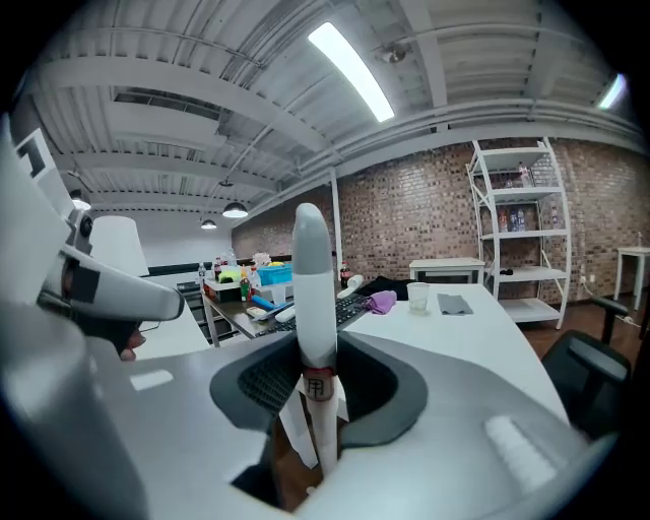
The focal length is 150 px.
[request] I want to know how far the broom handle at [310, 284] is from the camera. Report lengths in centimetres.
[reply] 7.9 cm.
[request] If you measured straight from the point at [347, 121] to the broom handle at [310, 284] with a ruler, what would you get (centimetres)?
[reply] 280.9 cm.
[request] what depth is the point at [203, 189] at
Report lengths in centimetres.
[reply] 334.1 cm.
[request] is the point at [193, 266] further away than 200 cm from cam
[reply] No.
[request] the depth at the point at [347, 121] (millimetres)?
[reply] 1901 mm.
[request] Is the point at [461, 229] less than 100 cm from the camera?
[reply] No.
